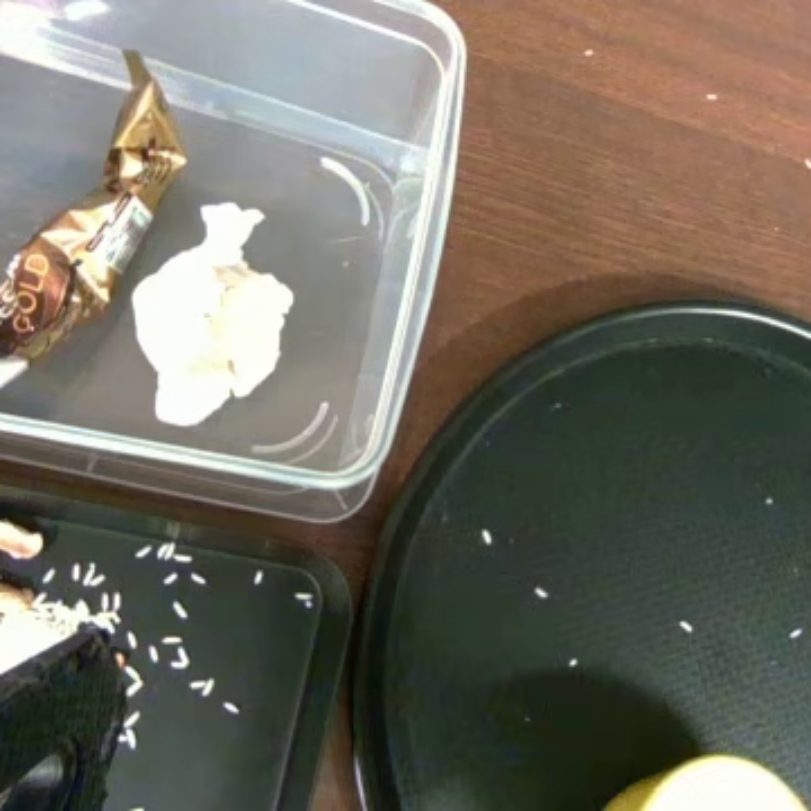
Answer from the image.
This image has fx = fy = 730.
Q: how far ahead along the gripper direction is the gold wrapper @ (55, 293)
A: 0.210 m.
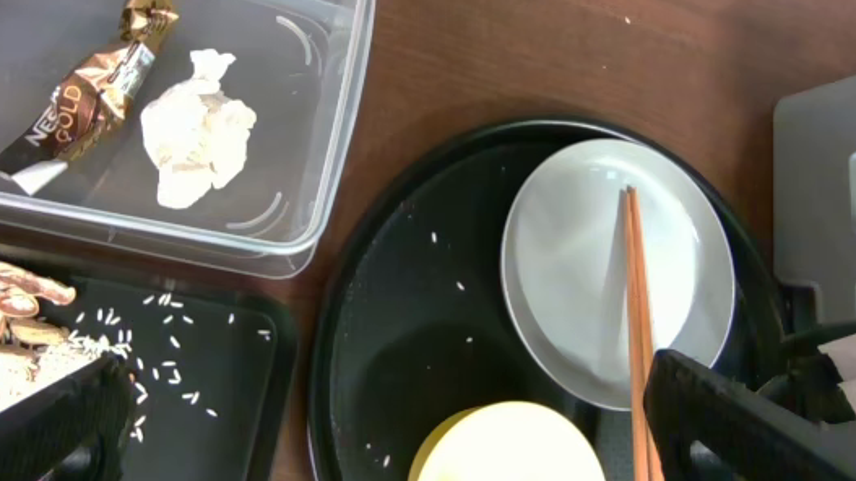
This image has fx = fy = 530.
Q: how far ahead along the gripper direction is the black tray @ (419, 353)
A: 0.189 m.
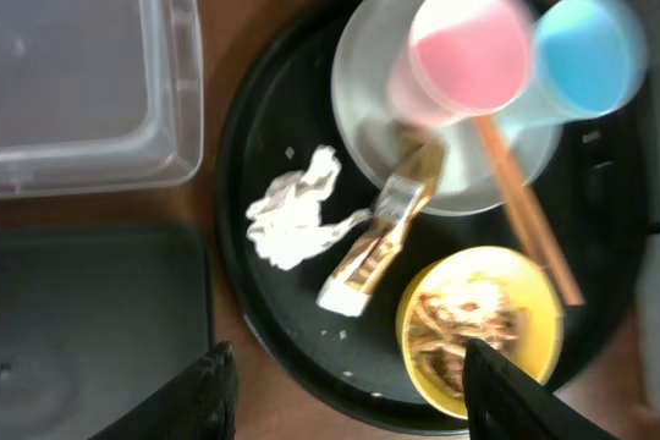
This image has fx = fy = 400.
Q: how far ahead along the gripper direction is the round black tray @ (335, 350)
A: 0.155 m.
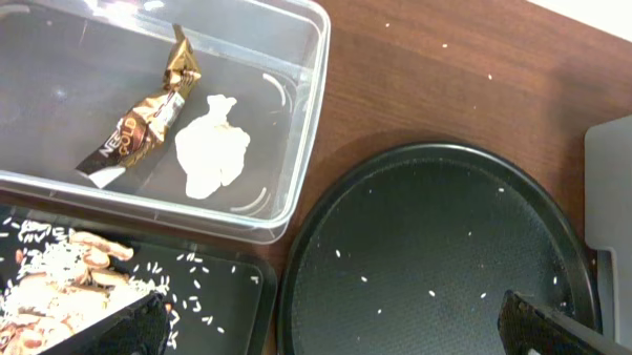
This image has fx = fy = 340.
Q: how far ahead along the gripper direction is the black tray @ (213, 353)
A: 0.134 m.
